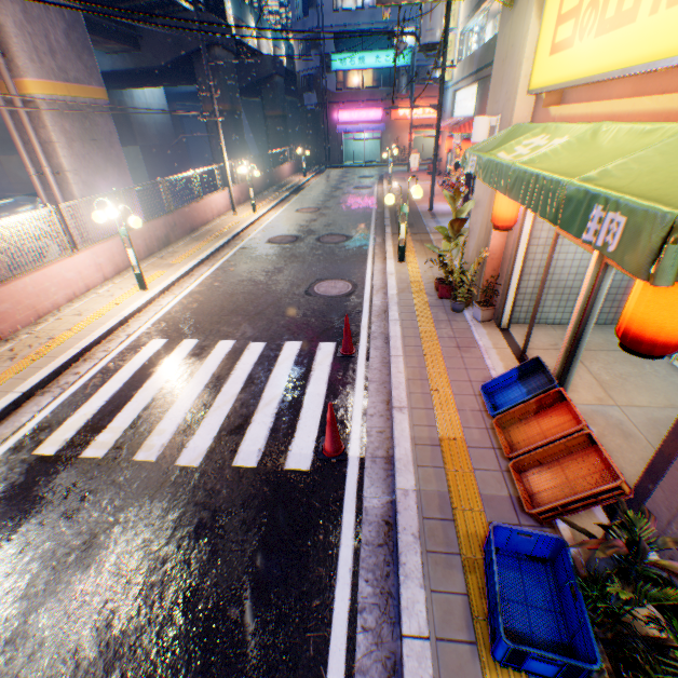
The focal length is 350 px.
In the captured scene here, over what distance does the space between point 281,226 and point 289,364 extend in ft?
37.0

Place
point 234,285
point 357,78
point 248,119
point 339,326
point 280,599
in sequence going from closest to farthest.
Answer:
point 280,599 → point 339,326 → point 234,285 → point 357,78 → point 248,119

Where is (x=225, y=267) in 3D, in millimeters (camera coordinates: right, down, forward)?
(-3818, -2408, 11570)

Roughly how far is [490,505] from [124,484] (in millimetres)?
4513

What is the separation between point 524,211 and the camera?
5876 mm

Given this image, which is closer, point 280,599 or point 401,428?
point 280,599

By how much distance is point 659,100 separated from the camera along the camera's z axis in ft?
9.96

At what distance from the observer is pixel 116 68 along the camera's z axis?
2032 cm

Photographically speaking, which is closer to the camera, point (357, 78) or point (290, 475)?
point (290, 475)

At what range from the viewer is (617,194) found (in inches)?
82.9

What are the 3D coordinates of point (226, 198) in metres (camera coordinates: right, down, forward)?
(-5.87, -7.33, 17.94)

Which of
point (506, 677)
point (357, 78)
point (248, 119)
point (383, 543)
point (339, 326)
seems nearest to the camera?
point (506, 677)

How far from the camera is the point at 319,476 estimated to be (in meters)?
4.47

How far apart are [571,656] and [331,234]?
13.8m

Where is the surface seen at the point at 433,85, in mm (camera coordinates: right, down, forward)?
(9362, -25103, 34169)

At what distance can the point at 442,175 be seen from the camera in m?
26.9

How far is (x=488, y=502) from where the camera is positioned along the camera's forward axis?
385 cm

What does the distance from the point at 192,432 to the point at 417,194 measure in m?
7.91

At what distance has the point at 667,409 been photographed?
4.94 meters

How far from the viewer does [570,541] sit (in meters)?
3.47

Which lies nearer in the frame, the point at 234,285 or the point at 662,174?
the point at 662,174

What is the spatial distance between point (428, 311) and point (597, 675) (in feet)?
20.0

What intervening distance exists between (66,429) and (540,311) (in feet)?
28.5
